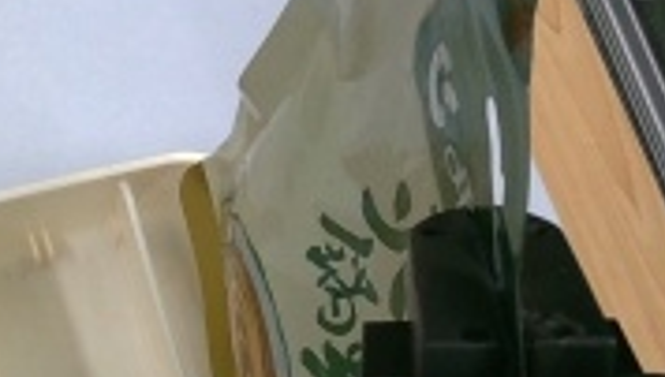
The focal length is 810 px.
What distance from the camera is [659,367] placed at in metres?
0.352

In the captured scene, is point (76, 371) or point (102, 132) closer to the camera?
point (76, 371)

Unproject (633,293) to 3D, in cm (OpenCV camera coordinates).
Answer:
(13.8, 4.8, 35.8)

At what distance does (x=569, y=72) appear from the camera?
0.387m

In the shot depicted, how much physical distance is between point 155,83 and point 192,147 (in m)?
0.027

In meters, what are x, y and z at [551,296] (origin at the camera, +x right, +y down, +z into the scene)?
(0.024, 0.012, 0.086)

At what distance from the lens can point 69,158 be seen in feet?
0.949

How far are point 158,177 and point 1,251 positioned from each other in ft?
0.184

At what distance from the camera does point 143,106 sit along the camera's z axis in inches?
11.92

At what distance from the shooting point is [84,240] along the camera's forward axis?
0.277m

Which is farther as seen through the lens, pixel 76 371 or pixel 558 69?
pixel 558 69

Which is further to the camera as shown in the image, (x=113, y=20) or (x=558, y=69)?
(x=558, y=69)

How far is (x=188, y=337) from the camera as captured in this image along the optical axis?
28.1 centimetres

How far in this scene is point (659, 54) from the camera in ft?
4.283

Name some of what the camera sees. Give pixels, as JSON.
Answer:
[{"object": "beige packet", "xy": [367, 147]}]

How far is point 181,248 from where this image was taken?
28.8cm

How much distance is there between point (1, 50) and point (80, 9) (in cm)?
3.1

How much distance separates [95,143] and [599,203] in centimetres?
22.1
